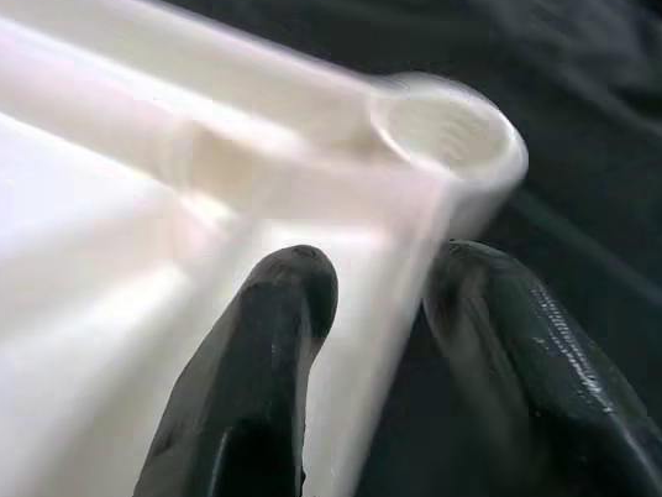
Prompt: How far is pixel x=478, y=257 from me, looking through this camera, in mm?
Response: 85 mm

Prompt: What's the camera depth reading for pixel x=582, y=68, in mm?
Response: 264 mm

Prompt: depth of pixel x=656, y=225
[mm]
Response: 196 mm

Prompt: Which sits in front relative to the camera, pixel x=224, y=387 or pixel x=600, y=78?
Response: Pixel x=224, y=387

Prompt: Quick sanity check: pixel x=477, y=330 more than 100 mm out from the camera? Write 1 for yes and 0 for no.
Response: 0

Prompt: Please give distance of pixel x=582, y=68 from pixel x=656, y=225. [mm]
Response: 111 mm

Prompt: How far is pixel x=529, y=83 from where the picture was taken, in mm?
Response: 243 mm

